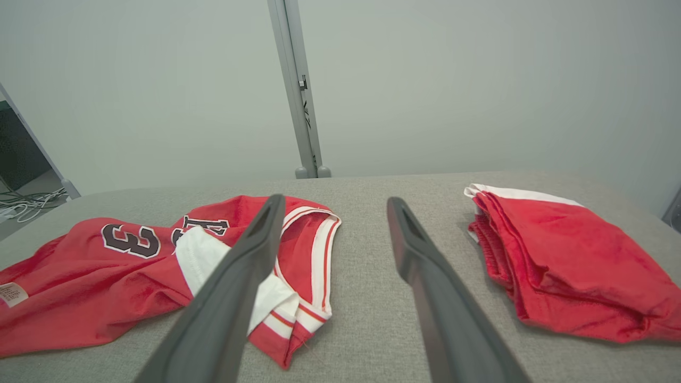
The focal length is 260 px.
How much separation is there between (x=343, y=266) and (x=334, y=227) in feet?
0.177

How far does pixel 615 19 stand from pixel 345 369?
786 mm

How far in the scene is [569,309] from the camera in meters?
0.191

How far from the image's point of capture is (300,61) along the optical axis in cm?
62.1

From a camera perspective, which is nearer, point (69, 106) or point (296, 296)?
point (296, 296)

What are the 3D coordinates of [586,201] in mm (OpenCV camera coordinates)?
(336, 19, 336)

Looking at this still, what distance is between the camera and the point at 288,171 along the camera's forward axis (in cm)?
79.2

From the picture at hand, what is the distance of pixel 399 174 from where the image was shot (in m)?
0.741

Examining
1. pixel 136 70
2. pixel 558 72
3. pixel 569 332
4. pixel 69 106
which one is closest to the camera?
pixel 569 332

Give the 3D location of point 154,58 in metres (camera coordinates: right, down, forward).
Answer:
(-0.483, -0.339, 0.660)

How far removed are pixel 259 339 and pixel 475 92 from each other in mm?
649

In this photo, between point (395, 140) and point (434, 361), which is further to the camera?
point (395, 140)

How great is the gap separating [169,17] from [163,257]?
2.051ft

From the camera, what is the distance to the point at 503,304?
0.730 feet

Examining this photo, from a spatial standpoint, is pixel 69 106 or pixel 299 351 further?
pixel 69 106

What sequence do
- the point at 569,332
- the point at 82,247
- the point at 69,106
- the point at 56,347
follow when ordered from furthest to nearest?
the point at 69,106 > the point at 82,247 > the point at 56,347 > the point at 569,332

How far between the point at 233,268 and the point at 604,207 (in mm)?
455

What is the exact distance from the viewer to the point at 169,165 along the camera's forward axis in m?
0.842

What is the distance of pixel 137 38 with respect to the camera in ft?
2.092

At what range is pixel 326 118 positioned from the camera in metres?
0.683

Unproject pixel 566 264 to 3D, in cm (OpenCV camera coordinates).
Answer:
(19.4, 6.5, 21.2)

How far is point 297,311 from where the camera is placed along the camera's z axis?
0.212 meters

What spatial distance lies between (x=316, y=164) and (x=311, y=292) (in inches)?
22.41
